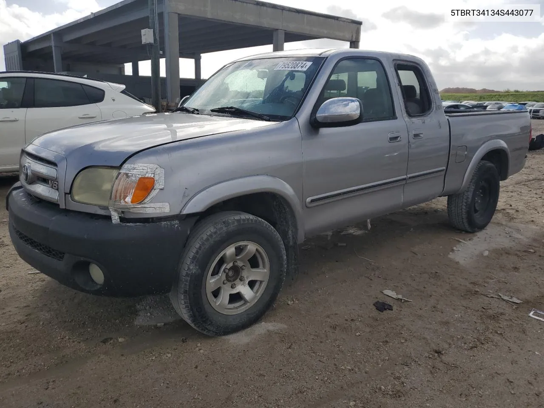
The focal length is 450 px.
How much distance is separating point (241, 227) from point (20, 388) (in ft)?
4.74

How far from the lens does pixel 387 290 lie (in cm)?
364

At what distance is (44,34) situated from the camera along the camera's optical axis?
25500 mm

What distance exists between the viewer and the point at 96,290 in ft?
8.41

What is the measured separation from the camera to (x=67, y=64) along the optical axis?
106 feet

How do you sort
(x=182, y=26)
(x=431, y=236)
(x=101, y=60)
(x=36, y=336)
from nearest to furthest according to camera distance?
(x=36, y=336) < (x=431, y=236) < (x=182, y=26) < (x=101, y=60)

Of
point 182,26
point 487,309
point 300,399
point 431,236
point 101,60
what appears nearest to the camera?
point 300,399

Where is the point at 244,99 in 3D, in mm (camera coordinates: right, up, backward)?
(-219, 822, -3553)

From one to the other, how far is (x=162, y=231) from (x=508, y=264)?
11.2 feet

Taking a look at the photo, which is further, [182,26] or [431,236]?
[182,26]

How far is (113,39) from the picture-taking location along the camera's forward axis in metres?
24.9

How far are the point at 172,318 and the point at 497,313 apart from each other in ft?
7.73

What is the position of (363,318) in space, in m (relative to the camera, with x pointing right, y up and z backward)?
(0.64, -0.80, -3.17)

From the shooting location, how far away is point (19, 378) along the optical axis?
2.43 m

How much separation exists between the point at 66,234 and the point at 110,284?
0.36 meters

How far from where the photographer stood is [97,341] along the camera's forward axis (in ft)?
9.22

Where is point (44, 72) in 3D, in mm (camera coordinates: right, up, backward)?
(-3482, 2010, -6914)

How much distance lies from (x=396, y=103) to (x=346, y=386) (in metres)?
2.47

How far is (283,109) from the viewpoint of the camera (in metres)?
3.24

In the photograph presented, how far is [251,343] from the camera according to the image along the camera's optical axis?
282cm

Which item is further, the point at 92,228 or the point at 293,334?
the point at 293,334

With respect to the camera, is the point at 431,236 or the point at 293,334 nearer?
the point at 293,334

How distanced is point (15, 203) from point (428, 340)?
2802 millimetres
